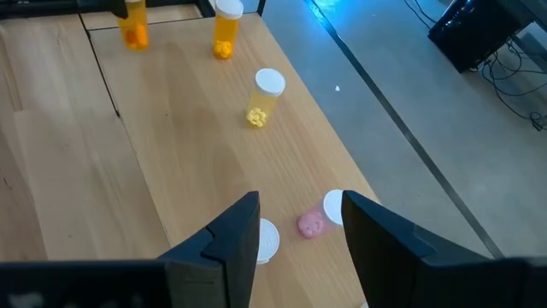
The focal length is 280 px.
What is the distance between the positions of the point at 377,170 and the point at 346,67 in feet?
2.531

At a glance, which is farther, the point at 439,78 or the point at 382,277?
the point at 439,78

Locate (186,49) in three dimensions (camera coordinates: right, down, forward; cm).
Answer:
(-10.4, -11.8, 30.8)

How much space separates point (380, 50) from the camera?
6.883ft

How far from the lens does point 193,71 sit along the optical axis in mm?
296

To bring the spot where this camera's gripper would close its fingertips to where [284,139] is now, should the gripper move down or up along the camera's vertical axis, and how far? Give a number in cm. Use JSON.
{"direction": "up", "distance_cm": 3.4}

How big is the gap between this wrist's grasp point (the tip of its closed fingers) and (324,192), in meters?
0.166

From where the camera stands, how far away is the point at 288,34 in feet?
6.159

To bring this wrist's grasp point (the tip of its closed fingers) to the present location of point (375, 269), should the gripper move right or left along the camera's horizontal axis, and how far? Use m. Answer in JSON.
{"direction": "right", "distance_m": 0.017}

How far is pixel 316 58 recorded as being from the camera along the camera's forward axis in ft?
6.063

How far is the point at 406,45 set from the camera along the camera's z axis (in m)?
2.220

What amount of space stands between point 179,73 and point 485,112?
251.3 cm

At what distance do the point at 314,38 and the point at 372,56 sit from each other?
1.507ft

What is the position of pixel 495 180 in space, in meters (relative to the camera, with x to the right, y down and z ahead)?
(1.414, 0.174, 1.797)

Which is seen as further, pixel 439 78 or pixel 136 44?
pixel 439 78

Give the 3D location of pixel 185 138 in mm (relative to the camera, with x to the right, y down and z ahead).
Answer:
(-87, -15, 256)

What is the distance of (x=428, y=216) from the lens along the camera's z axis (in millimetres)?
1510

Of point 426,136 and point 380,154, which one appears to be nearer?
point 380,154

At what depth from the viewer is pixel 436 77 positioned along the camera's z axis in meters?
2.143

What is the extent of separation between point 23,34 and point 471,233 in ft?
6.397

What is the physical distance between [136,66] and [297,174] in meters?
0.195

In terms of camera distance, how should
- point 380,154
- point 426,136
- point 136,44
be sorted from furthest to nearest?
point 426,136, point 380,154, point 136,44

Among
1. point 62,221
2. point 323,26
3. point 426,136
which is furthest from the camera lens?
point 323,26

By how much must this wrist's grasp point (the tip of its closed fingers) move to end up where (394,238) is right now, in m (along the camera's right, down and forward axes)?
(0.018, 0.002, -0.041)

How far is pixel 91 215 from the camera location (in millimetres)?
335

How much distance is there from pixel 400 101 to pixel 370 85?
0.768 feet

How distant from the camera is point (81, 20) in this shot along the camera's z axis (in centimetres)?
45.8
